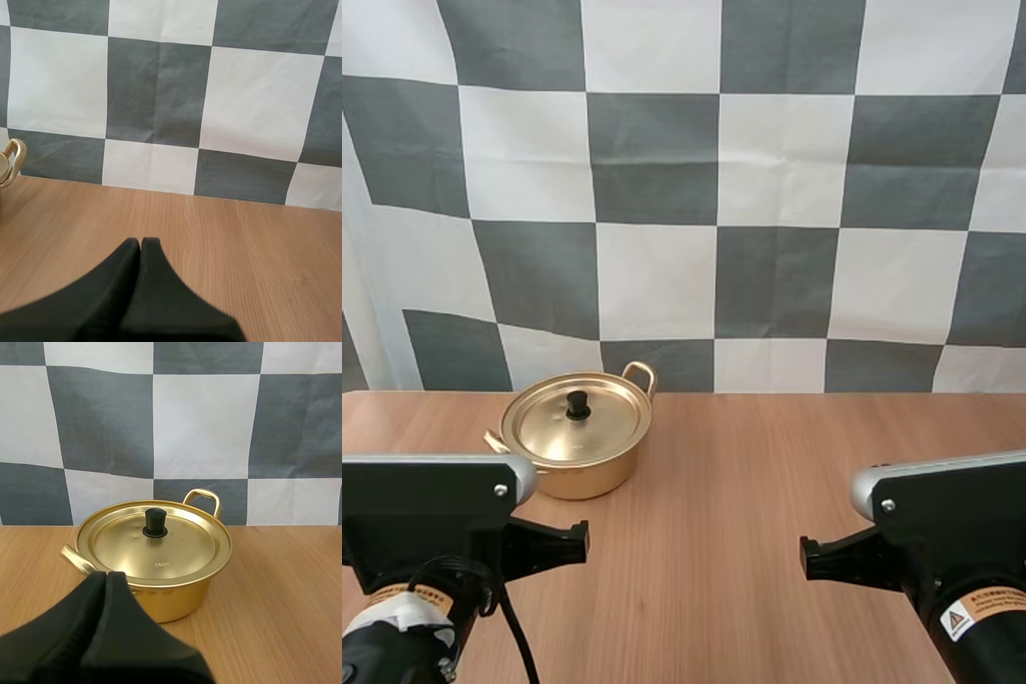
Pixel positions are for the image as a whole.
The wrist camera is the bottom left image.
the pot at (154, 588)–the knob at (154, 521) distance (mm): 78
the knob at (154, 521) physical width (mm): 20
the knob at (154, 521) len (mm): 31
